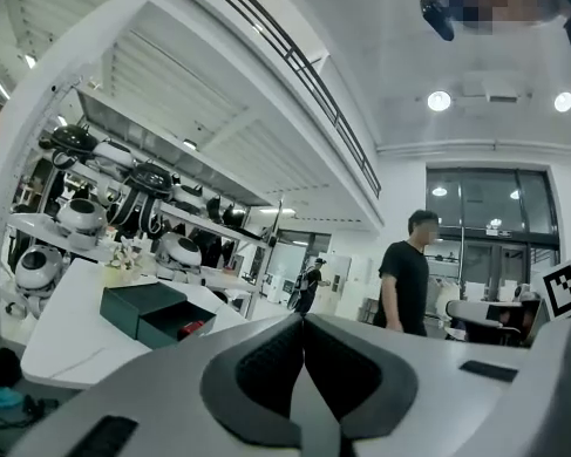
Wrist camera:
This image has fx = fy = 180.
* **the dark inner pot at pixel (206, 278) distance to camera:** not found
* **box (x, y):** (154, 313)
